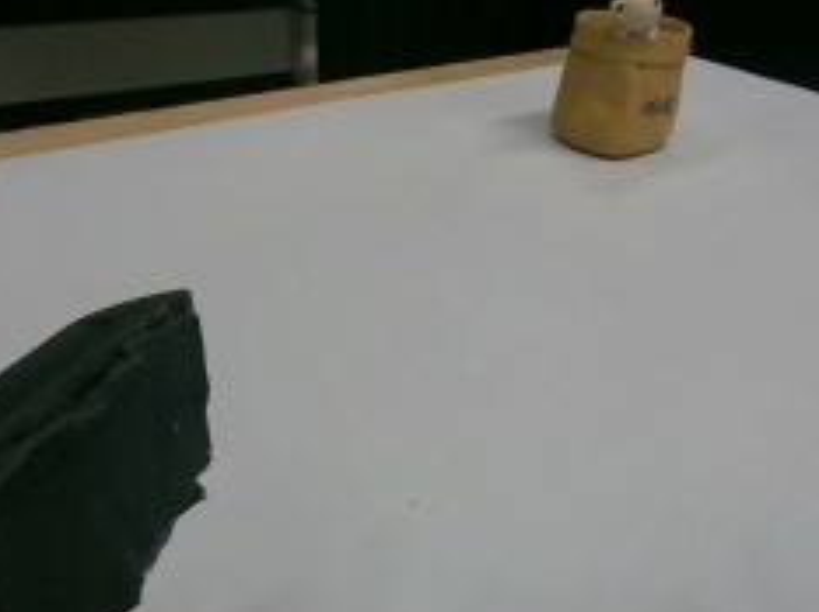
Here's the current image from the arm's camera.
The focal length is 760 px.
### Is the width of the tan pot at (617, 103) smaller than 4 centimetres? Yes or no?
no

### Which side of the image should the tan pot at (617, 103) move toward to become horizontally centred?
left

